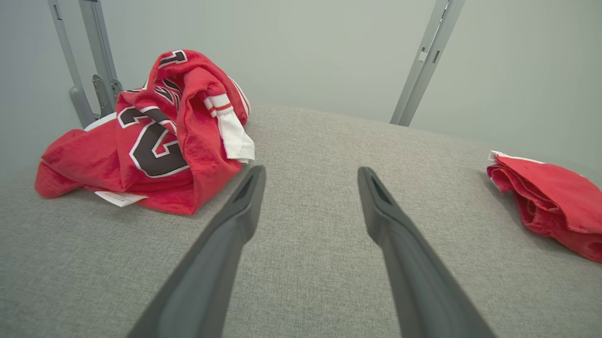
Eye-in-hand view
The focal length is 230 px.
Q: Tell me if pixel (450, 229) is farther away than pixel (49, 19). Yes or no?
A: No.
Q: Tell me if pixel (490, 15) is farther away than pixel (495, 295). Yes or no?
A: Yes.
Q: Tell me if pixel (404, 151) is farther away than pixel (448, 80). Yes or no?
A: No.
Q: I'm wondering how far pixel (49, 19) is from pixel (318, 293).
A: About 885 millimetres.
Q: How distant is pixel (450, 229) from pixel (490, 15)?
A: About 697 millimetres.
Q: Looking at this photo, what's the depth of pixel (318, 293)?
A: About 179 millimetres.
